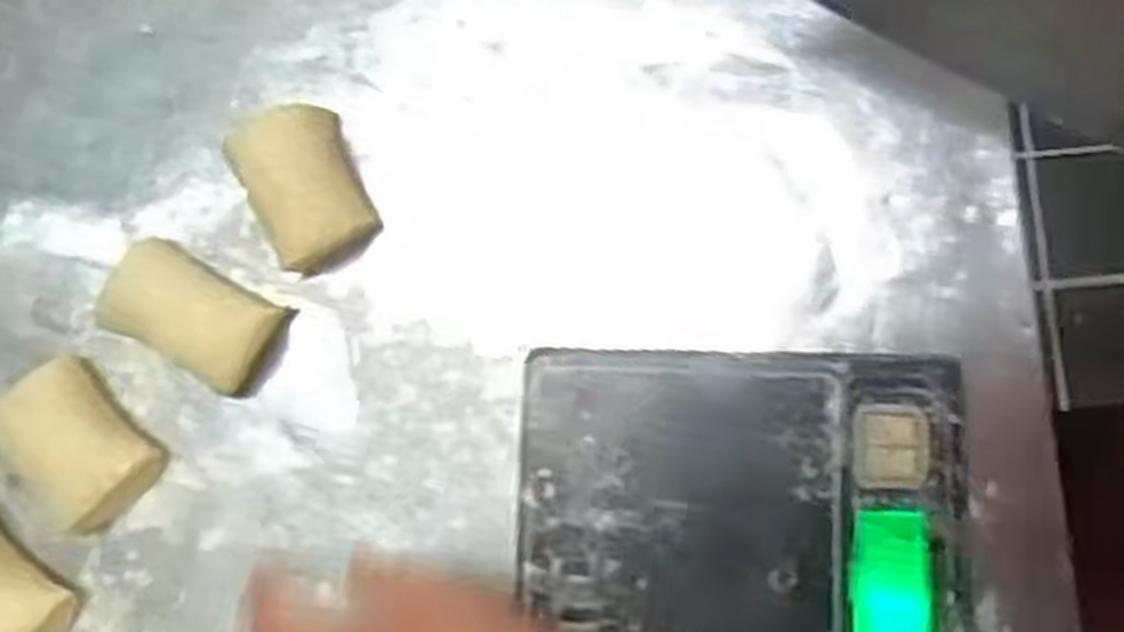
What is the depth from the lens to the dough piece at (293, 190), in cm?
59.0
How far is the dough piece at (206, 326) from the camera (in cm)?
57.6
